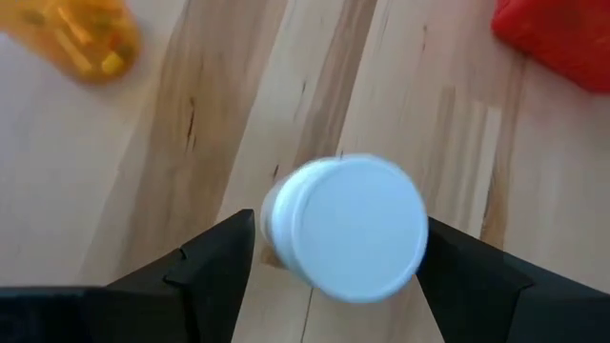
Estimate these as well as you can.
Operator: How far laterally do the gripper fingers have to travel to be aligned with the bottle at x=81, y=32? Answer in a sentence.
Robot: I'd say 99 millimeters to the left.
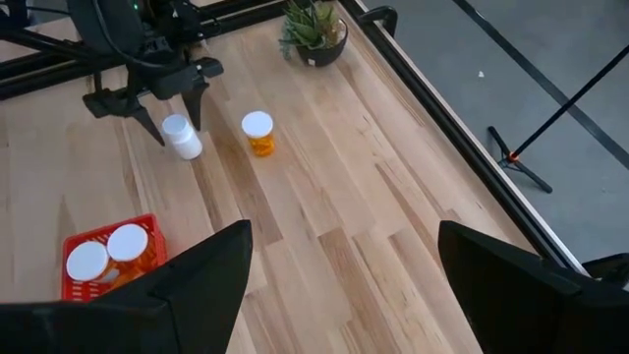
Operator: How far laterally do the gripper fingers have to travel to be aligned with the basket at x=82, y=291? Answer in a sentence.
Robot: I'd say 298 millimeters to the left.
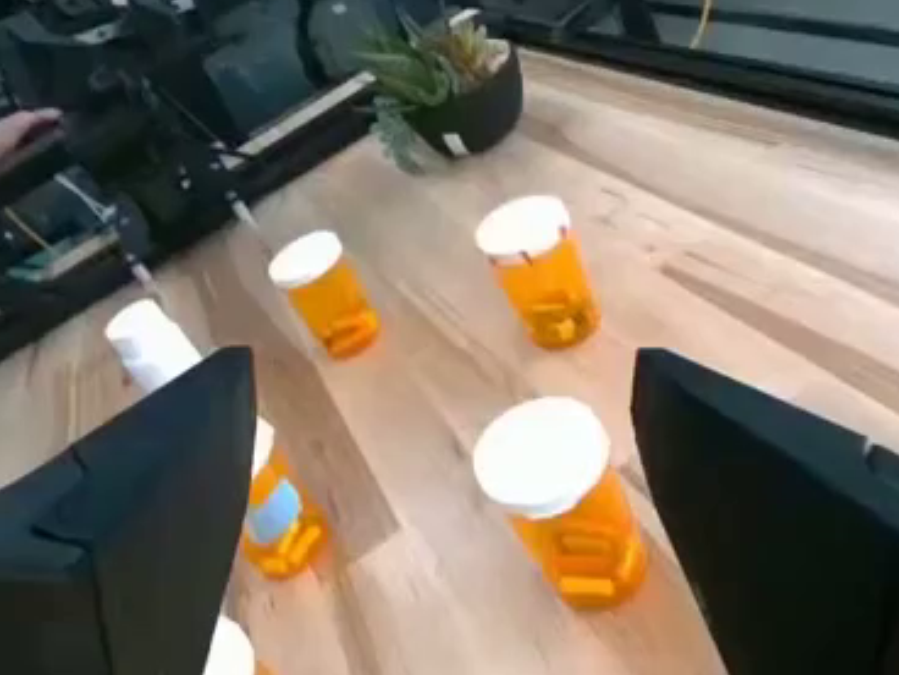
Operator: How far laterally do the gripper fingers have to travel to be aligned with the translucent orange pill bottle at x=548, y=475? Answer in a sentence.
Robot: I'd say 43 millimeters to the right.
